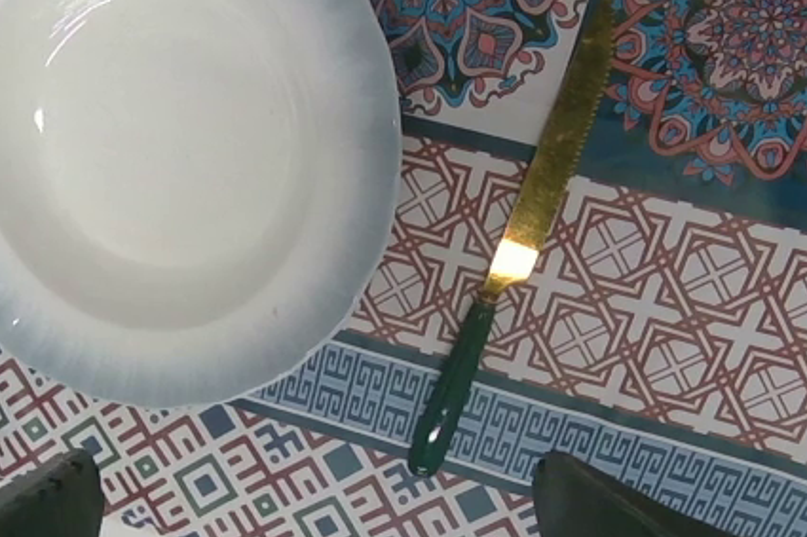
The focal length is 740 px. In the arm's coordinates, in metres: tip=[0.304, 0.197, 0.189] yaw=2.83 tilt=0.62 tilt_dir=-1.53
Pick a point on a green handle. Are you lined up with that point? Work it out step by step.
Green handle: at (443, 410)
Where the gripper would land if it went straight down: (422, 300)
Gap right in the image ≈ 0.012 m
Gap up in the image ≈ -0.046 m
Image right, in the arm's axes = (cos(yaw), sin(yaw)) = (cos(2.83), sin(2.83)) = (-0.952, 0.307)
Image up, in the arm's axes = (-sin(yaw), cos(yaw)) = (-0.307, -0.952)
Move = gap right * image right + gap up * image up = 0.012 * (-0.952, 0.307) + (-0.046) * (-0.307, -0.952) = (0.003, 0.047) m
Target = tip + move = (0.304, 0.197) + (0.003, 0.047) = (0.307, 0.244) m
Length of the move = sqrt(0.003^2 + 0.047^2) = 0.047 m
Lined up (within 0.02 m)? 0.047 >= 0.02, so no
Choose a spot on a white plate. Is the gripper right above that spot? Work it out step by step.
White plate: at (143, 107)
Where the gripper would land if it went straight down: (422, 300)
Gap right in the image ≈ -0.114 m
Gap up in the image ≈ 0.077 m
Image right, in the arm's axes = (cos(yaw), sin(yaw)) = (cos(2.83), sin(2.83)) = (-0.952, 0.307)
Image up, in the arm's axes = (-sin(yaw), cos(yaw)) = (-0.307, -0.952)
Move = gap right * image right + gap up * image up = -0.114 * (-0.952, 0.307) + 0.077 * (-0.307, -0.952) = (0.085, -0.108) m
Target = tip + move = (0.304, 0.197) + (0.085, -0.108) = (0.389, 0.089) m
Length of the move = sqrt(0.085^2 + (-0.108)^2) = 0.137 m
Lined up (within 0.02 m)? 0.137 >= 0.02, so no
